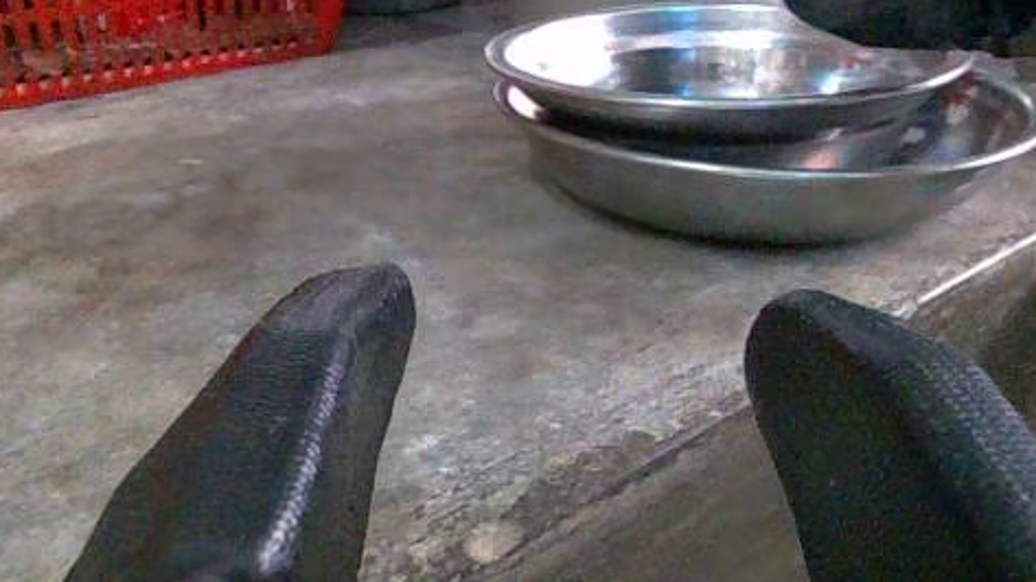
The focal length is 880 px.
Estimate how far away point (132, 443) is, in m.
0.17
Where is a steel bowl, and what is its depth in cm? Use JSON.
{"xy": [706, 71], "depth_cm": 33.1}
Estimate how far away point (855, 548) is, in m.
0.08
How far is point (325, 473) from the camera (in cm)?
6.5
